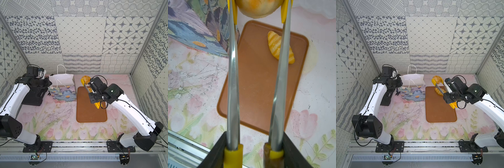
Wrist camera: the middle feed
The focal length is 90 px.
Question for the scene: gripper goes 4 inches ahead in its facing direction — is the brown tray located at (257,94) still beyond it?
yep
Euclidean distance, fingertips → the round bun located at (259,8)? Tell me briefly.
Looks like 4.7 inches.
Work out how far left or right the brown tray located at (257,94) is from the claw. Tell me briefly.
0.7 inches to the right or so.
